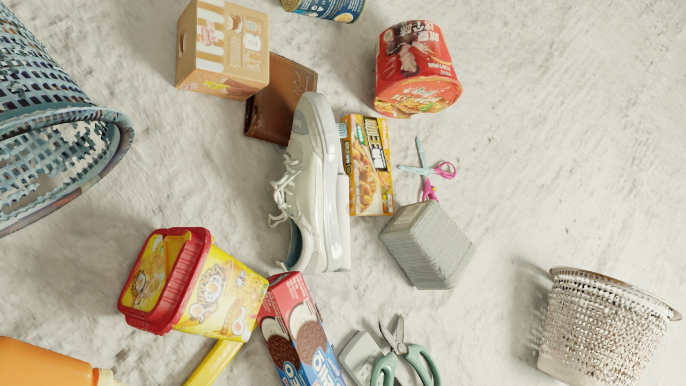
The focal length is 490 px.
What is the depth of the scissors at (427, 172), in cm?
83.8
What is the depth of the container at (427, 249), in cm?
76.3
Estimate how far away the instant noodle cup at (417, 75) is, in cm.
76.8
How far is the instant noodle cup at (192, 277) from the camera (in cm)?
54.8
